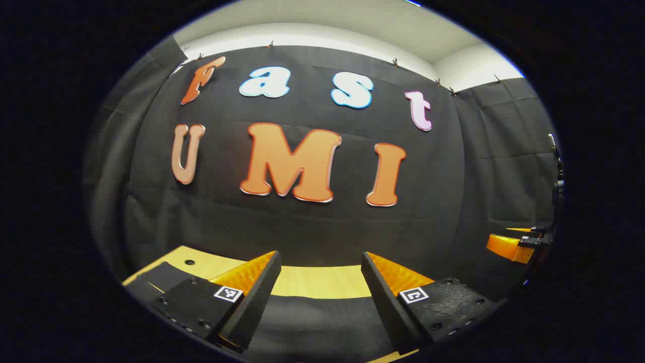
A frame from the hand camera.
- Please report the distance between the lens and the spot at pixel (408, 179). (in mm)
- That's 701 millimeters.
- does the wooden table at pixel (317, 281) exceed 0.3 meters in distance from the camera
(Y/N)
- Y
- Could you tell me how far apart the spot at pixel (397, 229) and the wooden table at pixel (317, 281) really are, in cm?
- Around 47.7 centimeters, point to point.
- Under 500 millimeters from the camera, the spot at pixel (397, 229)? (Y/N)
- N
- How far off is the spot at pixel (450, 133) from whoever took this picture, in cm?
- Somewhere near 68.1 centimeters.
